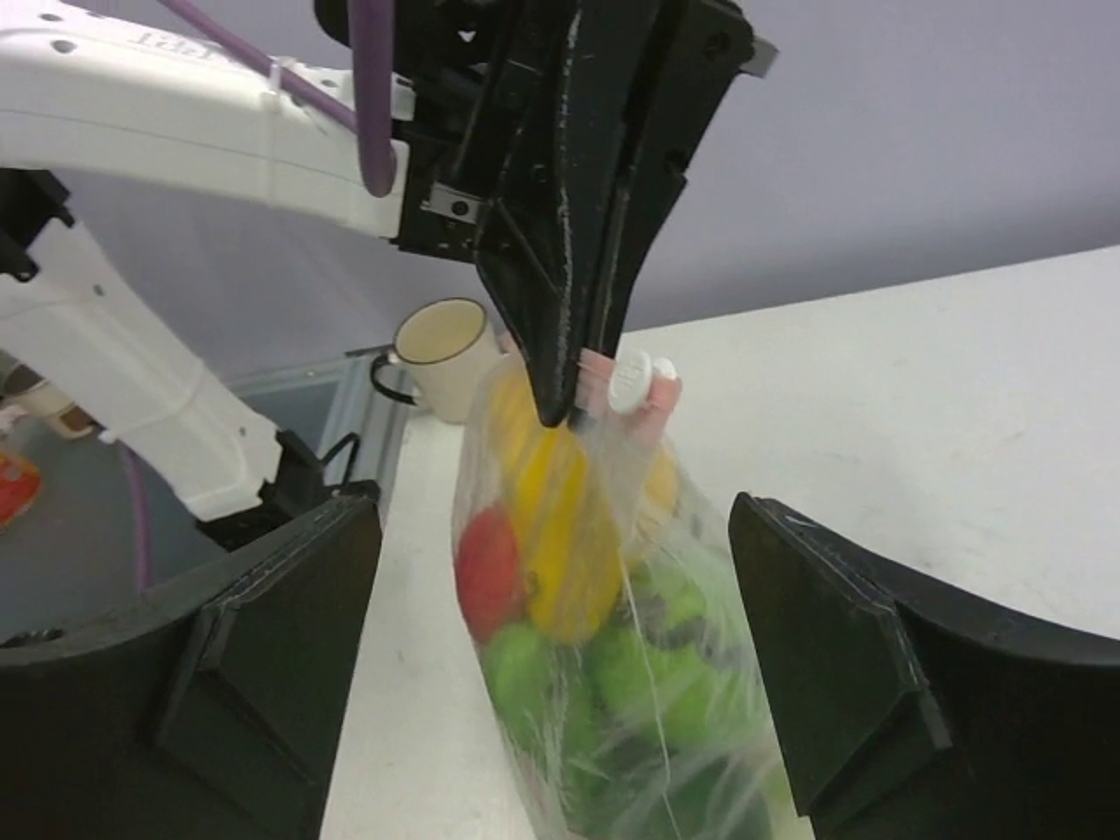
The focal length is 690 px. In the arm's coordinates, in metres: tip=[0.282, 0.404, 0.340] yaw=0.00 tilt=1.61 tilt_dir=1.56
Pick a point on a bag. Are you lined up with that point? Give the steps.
Bag: pixel (700, 700)
Spot straight below the gripper: (618, 710)
Error right in the image ≈ 0.028 m
Error up in the image ≈ 0.004 m
Image right, in the arm's axes = (cos(yaw), sin(yaw)) = (cos(0.00), sin(0.00)) = (1.000, 0.000)
Image up, in the arm's axes = (-sin(yaw), cos(yaw)) = (0.000, 1.000)
Move = error right × image right + error up × image up = 0.028 × (1.000, 0.000) + 0.004 × (0.000, 1.000) = (0.028, 0.004) m
Target = tip + move = (0.282, 0.404) + (0.028, 0.004) = (0.310, 0.408) m
Distance to move = √(0.028² + 0.004²) = 0.028 m
Lined up (within 0.02 m)? 0.028 ≥ 0.02, so no
